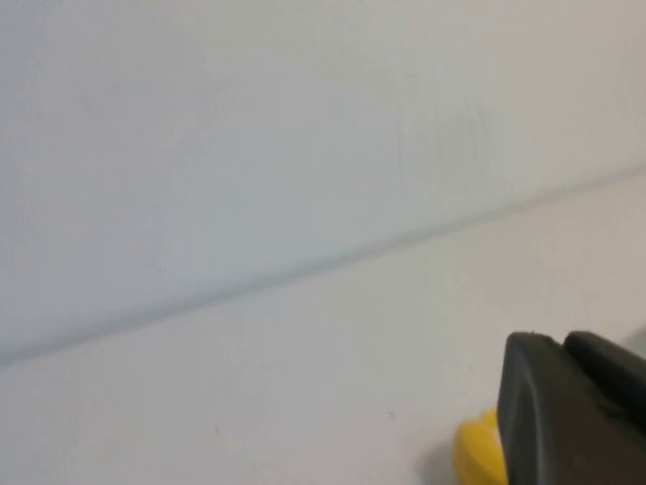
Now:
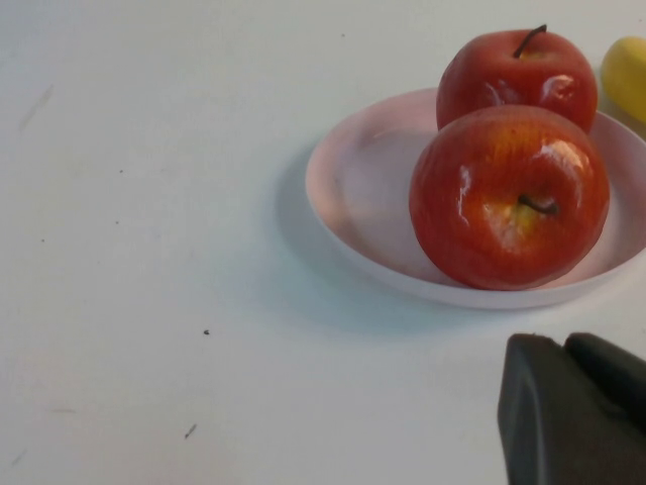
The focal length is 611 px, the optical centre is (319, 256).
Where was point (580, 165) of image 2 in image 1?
out of view
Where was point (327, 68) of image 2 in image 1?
[194, 459]
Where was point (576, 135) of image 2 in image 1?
out of view
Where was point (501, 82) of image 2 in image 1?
out of view
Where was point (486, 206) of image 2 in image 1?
out of view
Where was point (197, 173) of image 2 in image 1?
out of view
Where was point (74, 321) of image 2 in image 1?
out of view
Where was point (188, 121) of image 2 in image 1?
out of view
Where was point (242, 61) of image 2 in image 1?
[108, 465]
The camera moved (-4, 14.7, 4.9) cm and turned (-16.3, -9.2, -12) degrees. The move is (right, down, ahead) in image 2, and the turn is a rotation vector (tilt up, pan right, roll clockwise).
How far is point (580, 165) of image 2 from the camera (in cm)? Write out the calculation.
In image 1: out of view, so can't triangulate
Depth by eye ≈ 24.3 cm
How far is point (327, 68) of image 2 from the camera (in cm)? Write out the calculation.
In image 1: (194, 459)
Lens distortion: small
Without the rotation = (194, 459) rotated by (16.3, 9.2, 12) degrees = (278, 259)
Disparity in y = 259 − 68 = 191 px
Pixels from centre = 259 − 256 = 3 px
Depth = (focal length × move down − pixels from centre × move ahead) ÷ disparity = (611 × 14.7 − 3 × 4.9) ÷ 191 = (8981.7 − 14.7) ÷ 191 = 8967 ÷ 191 = 46.9 cm
